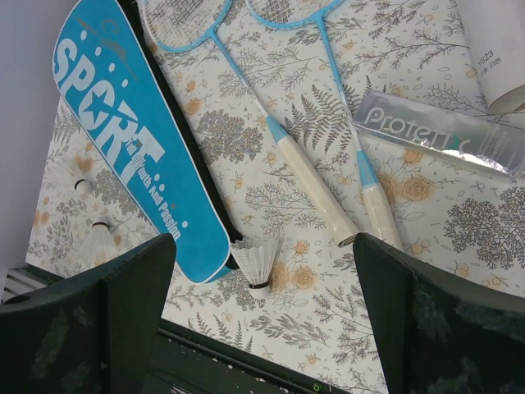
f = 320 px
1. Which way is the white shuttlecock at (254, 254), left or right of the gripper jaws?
Left
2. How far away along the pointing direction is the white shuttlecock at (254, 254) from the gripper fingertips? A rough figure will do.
Roughly 13 centimetres
